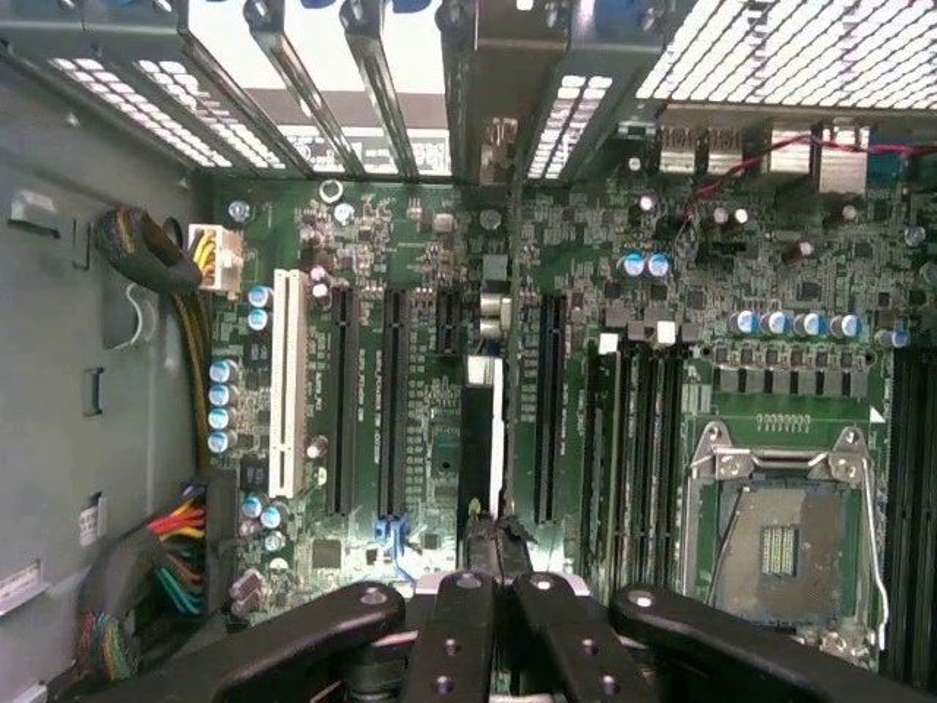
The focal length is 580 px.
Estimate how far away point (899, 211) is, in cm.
23.0
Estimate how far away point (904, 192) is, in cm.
23.0
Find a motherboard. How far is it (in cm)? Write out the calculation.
Location: (684, 391)
Endpoints: (214, 407), (887, 422)
Span in pixels = √((887 − 214)² + (422 − 407)²) = 673 px
Physical span ≈ 27.0 cm
Depth = focal length × physical span ÷ span in pixels = 580 × 27.0 ÷ 673 = 23.3 cm
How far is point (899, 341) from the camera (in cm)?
22.4
